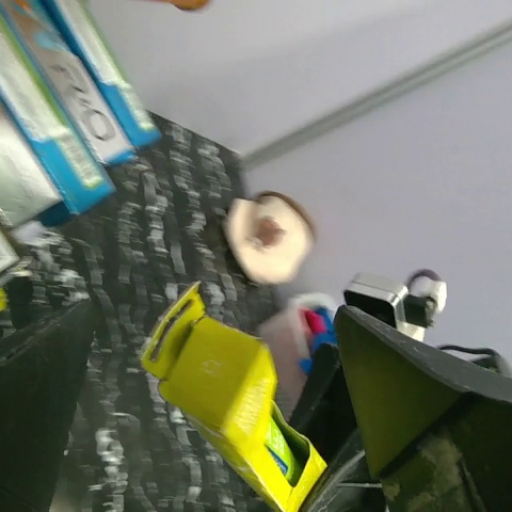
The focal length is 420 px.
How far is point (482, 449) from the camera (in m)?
0.068
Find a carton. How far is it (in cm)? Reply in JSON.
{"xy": [202, 357], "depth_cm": 16.1}
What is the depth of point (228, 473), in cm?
63.4
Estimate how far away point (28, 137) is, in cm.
26.3
